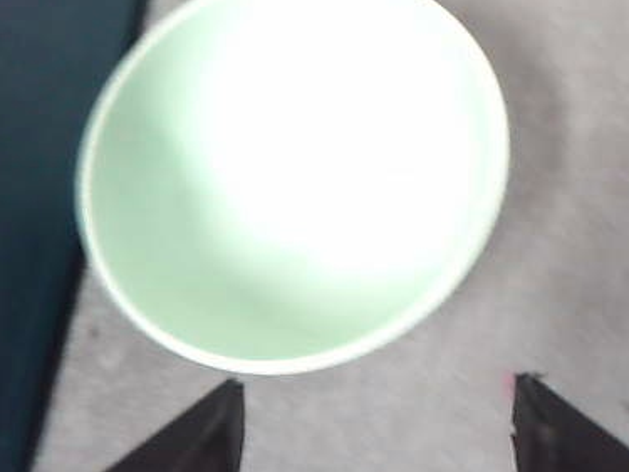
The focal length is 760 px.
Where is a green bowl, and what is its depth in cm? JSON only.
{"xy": [296, 150], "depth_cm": 30.2}
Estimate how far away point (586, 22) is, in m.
0.294
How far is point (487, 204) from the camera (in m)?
0.222
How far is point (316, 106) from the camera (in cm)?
30.5
